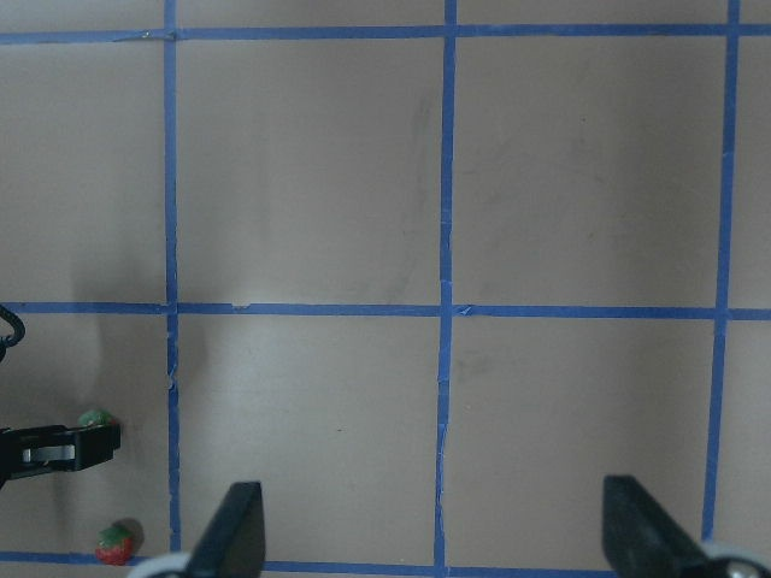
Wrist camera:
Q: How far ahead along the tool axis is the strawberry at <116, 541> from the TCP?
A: 31.0 cm
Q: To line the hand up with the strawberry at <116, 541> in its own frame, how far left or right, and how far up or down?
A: 25.5 cm left and 19.7 cm down
